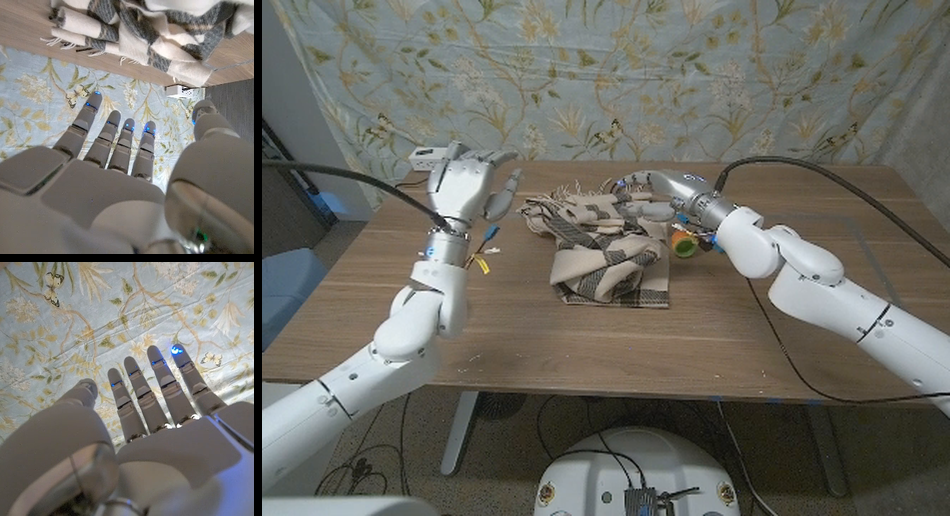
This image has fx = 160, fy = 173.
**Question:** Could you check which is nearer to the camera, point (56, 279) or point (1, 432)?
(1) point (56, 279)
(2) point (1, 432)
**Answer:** 1

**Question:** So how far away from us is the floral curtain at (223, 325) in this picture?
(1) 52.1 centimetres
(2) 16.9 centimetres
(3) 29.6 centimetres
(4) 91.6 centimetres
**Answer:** 1

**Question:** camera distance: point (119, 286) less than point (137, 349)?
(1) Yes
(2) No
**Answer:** 1

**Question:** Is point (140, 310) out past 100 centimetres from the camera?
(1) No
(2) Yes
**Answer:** 1

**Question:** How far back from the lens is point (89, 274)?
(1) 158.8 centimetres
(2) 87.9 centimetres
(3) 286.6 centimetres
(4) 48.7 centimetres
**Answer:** 4

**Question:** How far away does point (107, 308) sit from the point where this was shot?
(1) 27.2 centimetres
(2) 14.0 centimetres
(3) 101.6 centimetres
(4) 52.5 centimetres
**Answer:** 4

